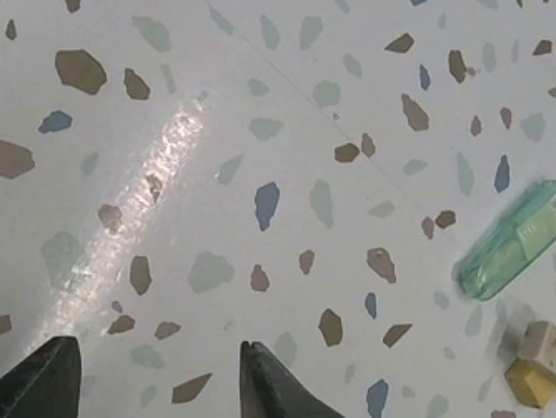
**What is the true 3D distance from pixel x=531, y=67 to pixel x=496, y=190? Use a full sentence.**
A string stretched from pixel x=531, y=67 to pixel x=496, y=190 would measure 73 millimeters.

**Which of pixel x=318, y=205 and pixel x=496, y=190 is at the front, depth-wise? Use a full sentence.**
When pixel x=318, y=205 and pixel x=496, y=190 are compared by distance to the camera, the closer is pixel x=318, y=205.

**Along the optical axis, what's the offset from pixel x=7, y=162 to pixel x=325, y=393? Tell me briefly.**
Depth-wise, pixel x=325, y=393 exceeds pixel x=7, y=162 by 71 millimeters.

**Distance of pixel x=318, y=205 relative to pixel x=337, y=292? Use a full sentence.**
The vector from pixel x=337, y=292 to pixel x=318, y=205 has a length of 38 millimeters.

**Which one is more distant from the lens: pixel x=337, y=292 or pixel x=4, y=243? Use a full sentence.**
Of the two, pixel x=337, y=292 and pixel x=4, y=243, the farther is pixel x=337, y=292.

**Taking depth into account, what's the distance between pixel x=7, y=162 and pixel x=4, y=243? Tell me briefly.**
Pixel x=7, y=162 and pixel x=4, y=243 sit about 27 millimeters from each other.

**Check: pixel x=531, y=67 nearer than 850 millimeters to camera?**
Yes.

